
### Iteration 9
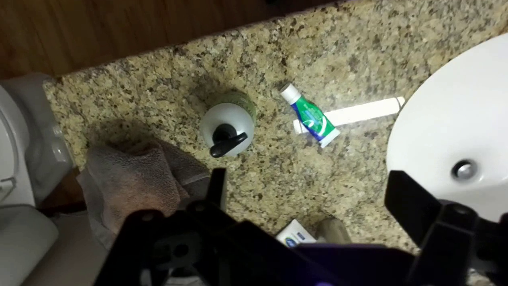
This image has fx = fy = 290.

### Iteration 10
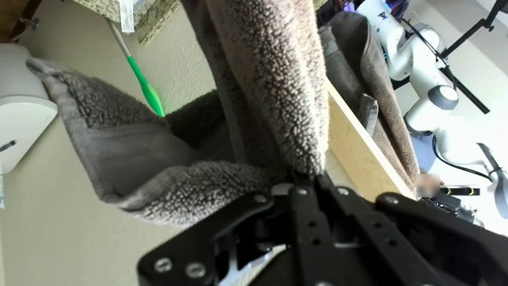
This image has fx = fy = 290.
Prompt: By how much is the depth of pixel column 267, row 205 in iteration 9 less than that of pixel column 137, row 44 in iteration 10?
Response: 38.6 cm

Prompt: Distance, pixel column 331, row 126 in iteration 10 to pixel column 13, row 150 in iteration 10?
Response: 132.1 cm

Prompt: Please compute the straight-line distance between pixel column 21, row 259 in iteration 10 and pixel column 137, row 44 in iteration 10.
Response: 96.8 cm

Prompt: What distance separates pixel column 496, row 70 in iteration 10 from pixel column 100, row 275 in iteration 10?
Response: 279.4 cm

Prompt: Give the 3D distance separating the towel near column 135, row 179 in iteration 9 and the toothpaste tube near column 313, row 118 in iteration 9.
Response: 27.2 cm

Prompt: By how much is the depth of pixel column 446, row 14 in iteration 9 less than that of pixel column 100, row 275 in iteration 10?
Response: 45.9 cm

